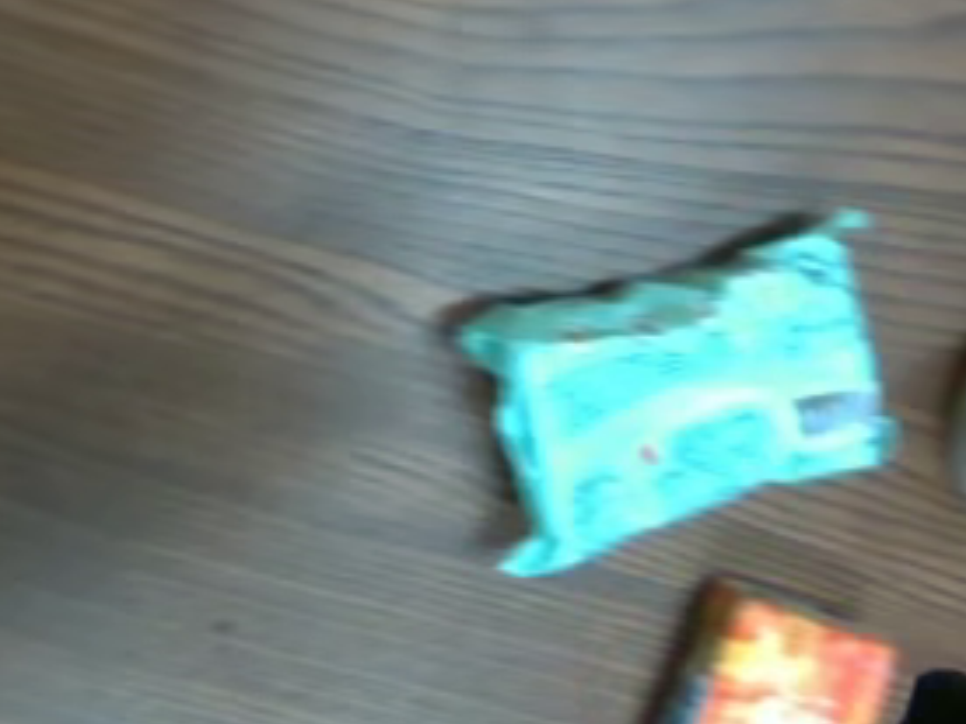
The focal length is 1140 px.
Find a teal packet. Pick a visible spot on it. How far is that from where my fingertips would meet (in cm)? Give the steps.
Where the fingertips would meet: at (343, 716), depth ≈ 9.5 cm
Teal packet: at (687, 382), depth ≈ 31.7 cm
Ahead = object depth − fingertip depth = 31.7 − 9.5 = 22.2 cm
Right of the fingertips ≈ 9.4 cm
Down from the fingertips ≈ -1.5 cm
Total distance = √(ahead² + right² + down²) = √(22.2² + 9.4² + (-1.5)²) = 24.2 cm
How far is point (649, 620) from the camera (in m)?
0.352
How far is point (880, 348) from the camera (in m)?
0.349
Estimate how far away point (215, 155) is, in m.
0.325
